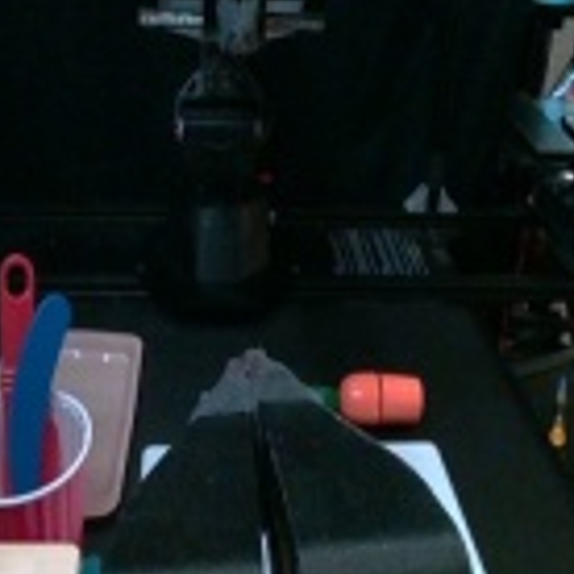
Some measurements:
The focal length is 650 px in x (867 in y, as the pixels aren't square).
| straight-line distance point (x=168, y=155) to point (x=226, y=210) (m) | 0.24 |
| lens-to-point (x=193, y=247) distance (m) | 0.70 |
| point (x=226, y=210) compared to point (x=372, y=472), nearer | point (x=372, y=472) |
| closer to camera (point (x=297, y=522) vs point (x=168, y=155)) | point (x=297, y=522) |
| more distant: point (x=214, y=542) or point (x=176, y=259) | point (x=176, y=259) |
